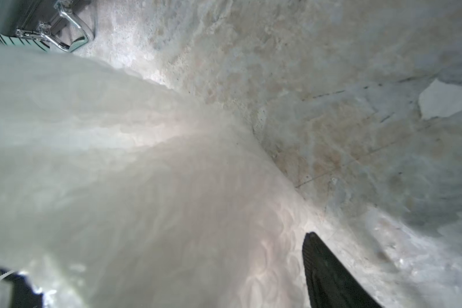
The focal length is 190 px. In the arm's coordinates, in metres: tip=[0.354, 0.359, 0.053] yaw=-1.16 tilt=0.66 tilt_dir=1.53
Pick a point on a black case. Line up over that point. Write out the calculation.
Black case: at (23, 1)
Spot straight below the gripper: (282, 199)
Gap right in the picture ≈ -0.297 m
Gap up in the picture ≈ 0.163 m
Picture right, in the arm's axes = (cos(yaw), sin(yaw)) = (cos(-1.16), sin(-1.16)) = (0.399, -0.917)
Picture up, in the arm's axes = (-sin(yaw), cos(yaw)) = (0.917, 0.399)
Move = gap right * picture right + gap up * picture up = -0.297 * (0.399, -0.917) + 0.163 * (0.917, 0.399) = (0.031, 0.337) m
Target = tip + move = (0.354, 0.359) + (0.031, 0.337) = (0.385, 0.696) m
Distance to move = sqrt(0.031^2 + 0.337^2) = 0.338 m
Lined up before the move (within 0.02 m)? 0.338 >= 0.02, so no
